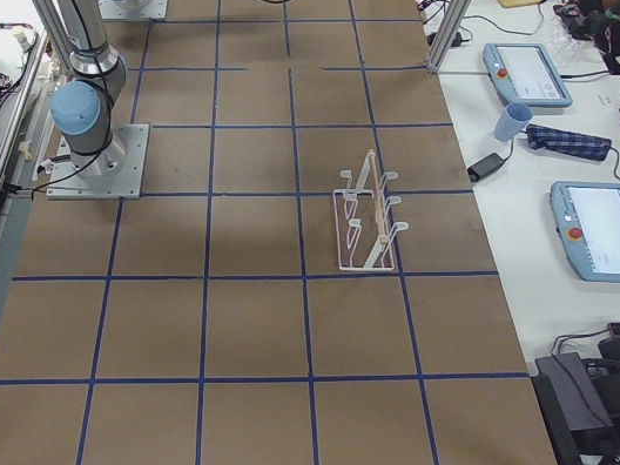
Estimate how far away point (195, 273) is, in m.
1.070
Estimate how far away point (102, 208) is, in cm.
116.1
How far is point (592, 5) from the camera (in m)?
1.789
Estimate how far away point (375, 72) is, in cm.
140.8
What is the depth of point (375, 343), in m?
0.979
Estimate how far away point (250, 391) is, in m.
0.933
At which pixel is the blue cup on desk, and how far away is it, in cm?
(513, 116), 129.5 cm
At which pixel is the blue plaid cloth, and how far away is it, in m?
(539, 136), 1.332 m
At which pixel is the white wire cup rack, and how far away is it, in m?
(365, 233), 1.117 m
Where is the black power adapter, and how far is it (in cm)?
(476, 170), 127.4 cm
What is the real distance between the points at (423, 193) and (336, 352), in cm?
50.6
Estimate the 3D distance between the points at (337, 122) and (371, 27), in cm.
46.3
